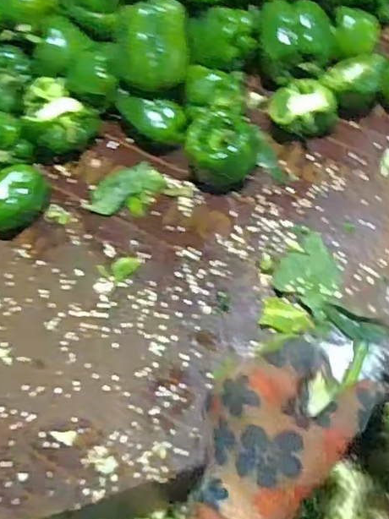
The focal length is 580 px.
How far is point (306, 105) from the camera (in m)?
0.565
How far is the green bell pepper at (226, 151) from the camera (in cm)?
55.7
